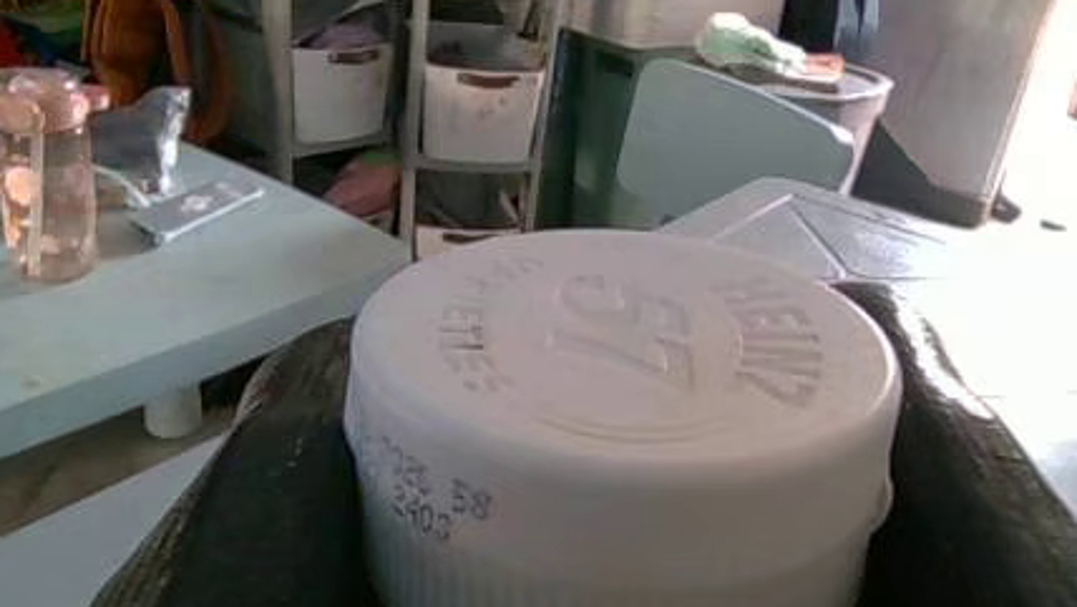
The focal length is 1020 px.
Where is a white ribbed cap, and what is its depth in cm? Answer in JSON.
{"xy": [620, 436], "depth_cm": 5.8}
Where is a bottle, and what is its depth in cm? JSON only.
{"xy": [39, 107], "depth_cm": 85.3}
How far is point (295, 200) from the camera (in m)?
1.121
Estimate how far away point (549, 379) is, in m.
0.063
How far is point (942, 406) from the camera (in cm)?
6.8
